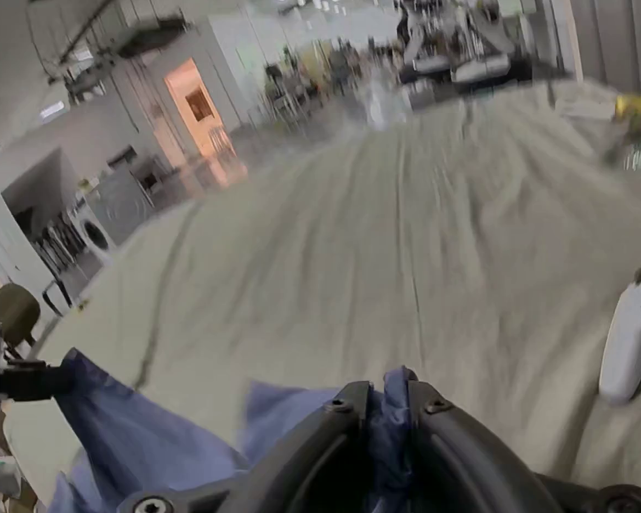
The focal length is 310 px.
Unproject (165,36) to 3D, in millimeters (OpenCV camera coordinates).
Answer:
(-3679, -4649, 5264)

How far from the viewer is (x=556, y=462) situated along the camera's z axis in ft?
0.45

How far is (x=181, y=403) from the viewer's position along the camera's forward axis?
0.35 m

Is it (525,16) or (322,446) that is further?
(525,16)

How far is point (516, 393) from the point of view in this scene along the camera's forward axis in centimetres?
19.3

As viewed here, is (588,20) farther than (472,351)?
Yes

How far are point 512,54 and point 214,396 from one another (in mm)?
3039

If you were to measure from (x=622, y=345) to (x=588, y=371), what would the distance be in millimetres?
35

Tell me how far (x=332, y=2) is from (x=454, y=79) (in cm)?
453.3

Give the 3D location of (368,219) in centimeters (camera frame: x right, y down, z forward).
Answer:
(7.5, -5.9, 48.1)

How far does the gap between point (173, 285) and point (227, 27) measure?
7082mm

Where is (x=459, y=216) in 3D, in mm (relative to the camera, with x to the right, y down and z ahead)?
(184, -54, 385)

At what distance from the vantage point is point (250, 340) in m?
0.39

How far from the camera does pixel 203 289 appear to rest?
552mm

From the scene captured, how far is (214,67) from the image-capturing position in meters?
5.79

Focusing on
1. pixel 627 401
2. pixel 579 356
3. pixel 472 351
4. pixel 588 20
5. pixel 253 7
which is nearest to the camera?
pixel 627 401

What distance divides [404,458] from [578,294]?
25.5 centimetres

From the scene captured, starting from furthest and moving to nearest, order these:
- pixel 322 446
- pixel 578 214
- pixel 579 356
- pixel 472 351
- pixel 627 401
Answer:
pixel 578 214, pixel 472 351, pixel 579 356, pixel 627 401, pixel 322 446

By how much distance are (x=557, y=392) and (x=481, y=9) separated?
2898 millimetres

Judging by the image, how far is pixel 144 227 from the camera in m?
1.34

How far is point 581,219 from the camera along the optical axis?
27.2 centimetres

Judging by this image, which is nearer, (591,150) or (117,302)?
(591,150)

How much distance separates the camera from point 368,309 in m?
0.34
